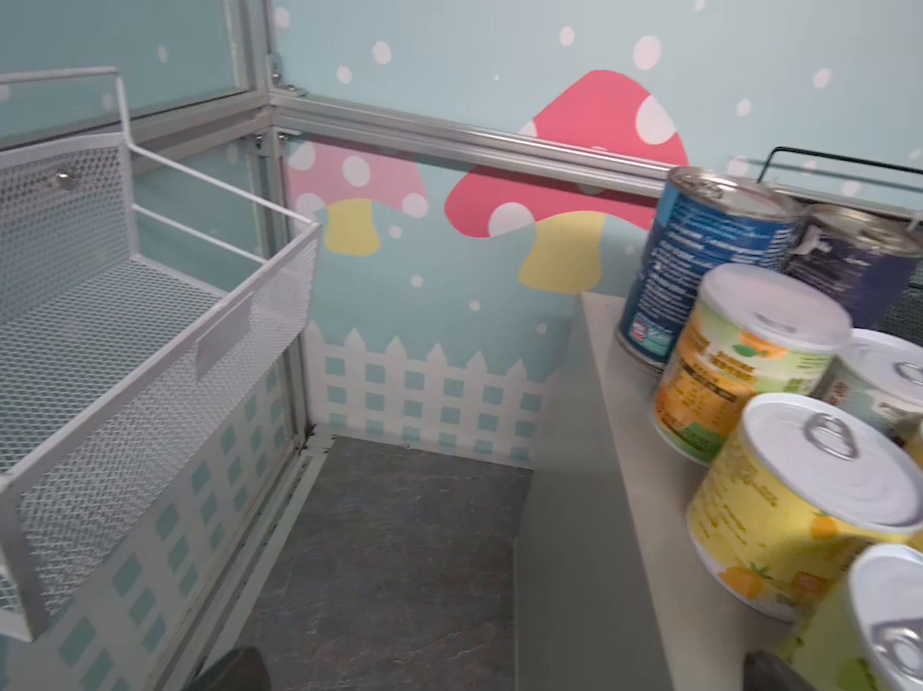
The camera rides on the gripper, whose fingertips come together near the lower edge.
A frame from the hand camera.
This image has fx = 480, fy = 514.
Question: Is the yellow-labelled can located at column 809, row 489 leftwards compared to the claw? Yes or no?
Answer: No

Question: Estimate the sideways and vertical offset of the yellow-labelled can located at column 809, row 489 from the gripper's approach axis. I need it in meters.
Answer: Right 0.118 meters; down 0.021 meters

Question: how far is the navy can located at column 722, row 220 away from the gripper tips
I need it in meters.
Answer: 0.276 meters

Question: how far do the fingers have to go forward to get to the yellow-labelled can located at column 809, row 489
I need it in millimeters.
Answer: 86 millimeters

